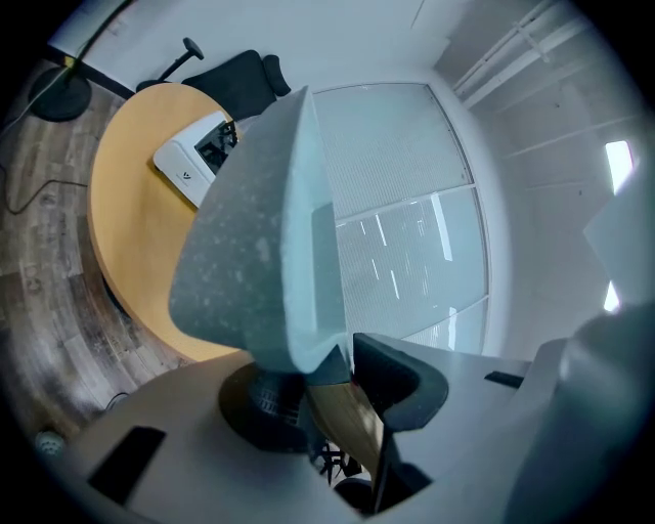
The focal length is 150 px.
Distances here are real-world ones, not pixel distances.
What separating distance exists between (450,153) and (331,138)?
0.972 metres

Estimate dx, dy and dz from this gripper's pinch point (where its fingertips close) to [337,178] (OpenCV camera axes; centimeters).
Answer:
(5.0, -58.8, 82.5)

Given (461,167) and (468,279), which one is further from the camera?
(468,279)

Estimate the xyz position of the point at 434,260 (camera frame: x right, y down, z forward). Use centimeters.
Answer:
(80.6, -0.1, 104.1)

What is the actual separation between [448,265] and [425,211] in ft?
1.572

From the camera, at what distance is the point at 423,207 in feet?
3.203

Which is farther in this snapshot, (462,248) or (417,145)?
(462,248)

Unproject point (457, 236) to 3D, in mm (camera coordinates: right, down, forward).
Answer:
(1034, -189, 1015)

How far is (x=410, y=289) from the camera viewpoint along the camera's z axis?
1074 millimetres

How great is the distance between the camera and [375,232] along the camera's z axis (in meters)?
1.002

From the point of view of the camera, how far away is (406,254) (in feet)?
3.376

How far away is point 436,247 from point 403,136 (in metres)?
0.859

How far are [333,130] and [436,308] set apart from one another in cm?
157.7

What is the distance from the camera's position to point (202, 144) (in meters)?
0.175

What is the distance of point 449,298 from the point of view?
1.098 metres

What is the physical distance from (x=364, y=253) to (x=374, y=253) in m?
0.065

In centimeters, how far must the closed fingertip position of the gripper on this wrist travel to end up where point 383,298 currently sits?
107.1

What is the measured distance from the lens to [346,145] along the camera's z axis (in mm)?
894

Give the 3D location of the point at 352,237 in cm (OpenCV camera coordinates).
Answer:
(16.0, -15.0, 100.5)

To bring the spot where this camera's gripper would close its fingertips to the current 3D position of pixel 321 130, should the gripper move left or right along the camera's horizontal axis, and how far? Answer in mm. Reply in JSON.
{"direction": "left", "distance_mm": 52}

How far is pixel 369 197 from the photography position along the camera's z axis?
960mm

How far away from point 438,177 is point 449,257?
625 mm

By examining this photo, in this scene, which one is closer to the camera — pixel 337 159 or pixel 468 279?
pixel 337 159

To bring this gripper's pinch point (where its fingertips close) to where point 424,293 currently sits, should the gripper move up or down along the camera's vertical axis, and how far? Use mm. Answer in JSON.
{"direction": "down", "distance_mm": 202}

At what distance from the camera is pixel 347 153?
90.4 cm
